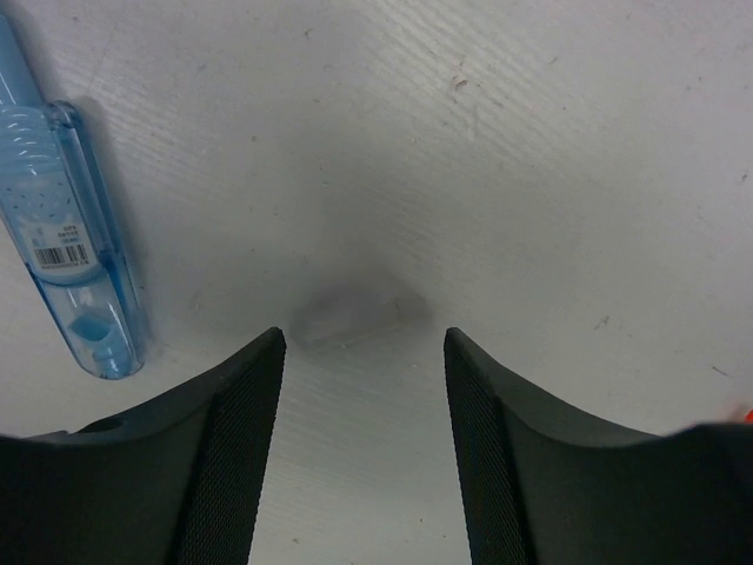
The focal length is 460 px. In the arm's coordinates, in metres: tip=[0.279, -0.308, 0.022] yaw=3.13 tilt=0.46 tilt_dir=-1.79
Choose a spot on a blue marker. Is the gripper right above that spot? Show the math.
Blue marker: at (59, 220)
Spot straight below the gripper: (355, 340)
Offset right in the image ≈ -0.080 m
Offset up in the image ≈ 0.049 m
Image right, in the arm's axes = (cos(yaw), sin(yaw)) = (cos(3.13), sin(3.13)) = (-1.000, 0.012)
Image up, in the arm's axes = (-sin(yaw), cos(yaw)) = (-0.012, -1.000)
Move = offset right × image right + offset up × image up = -0.080 × (-1.000, 0.012) + 0.049 × (-0.012, -1.000) = (0.079, -0.050) m
Target = tip + move = (0.279, -0.308) + (0.079, -0.050) = (0.358, -0.358) m
Length of the move = √(0.079² + (-0.050)²) = 0.093 m
Lined up (within 0.02 m)? 0.093 ≥ 0.02, so no
